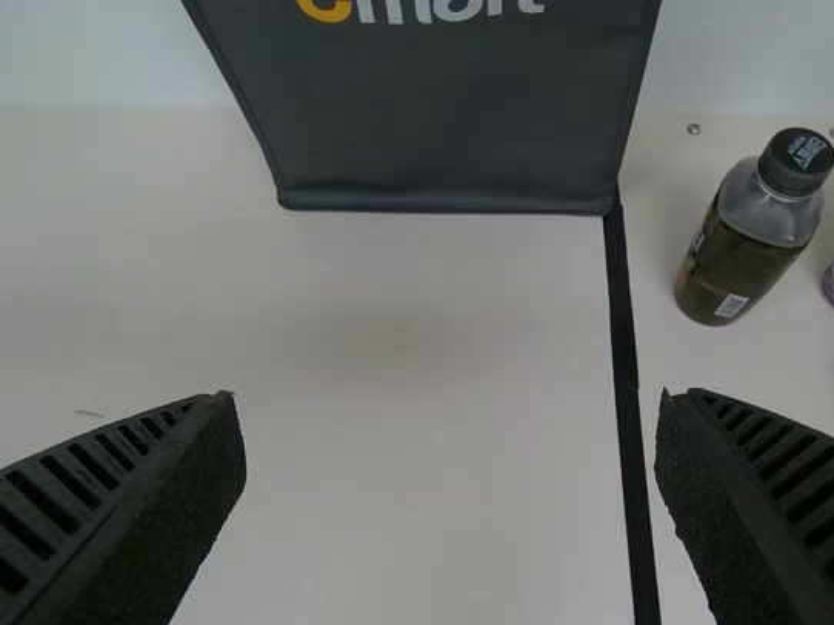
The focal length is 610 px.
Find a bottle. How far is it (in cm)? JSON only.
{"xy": [763, 214], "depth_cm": 38.2}
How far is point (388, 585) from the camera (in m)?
0.409
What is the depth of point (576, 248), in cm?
52.7
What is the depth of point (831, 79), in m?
0.566
